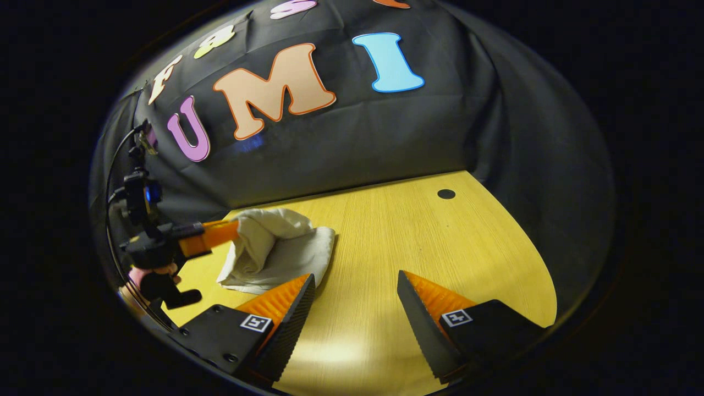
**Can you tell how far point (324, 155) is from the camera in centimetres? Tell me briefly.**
Approximately 55.3 centimeters.

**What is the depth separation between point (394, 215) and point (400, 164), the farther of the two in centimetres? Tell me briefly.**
Just about 9.2 centimeters.

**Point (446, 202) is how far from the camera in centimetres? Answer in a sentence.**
The camera is 45.1 centimeters from point (446, 202).

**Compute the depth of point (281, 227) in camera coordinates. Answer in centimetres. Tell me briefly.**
Estimated at 38.2 centimeters.

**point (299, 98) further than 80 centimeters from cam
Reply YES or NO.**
NO

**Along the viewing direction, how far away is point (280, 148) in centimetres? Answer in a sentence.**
It's 53.2 centimeters away.

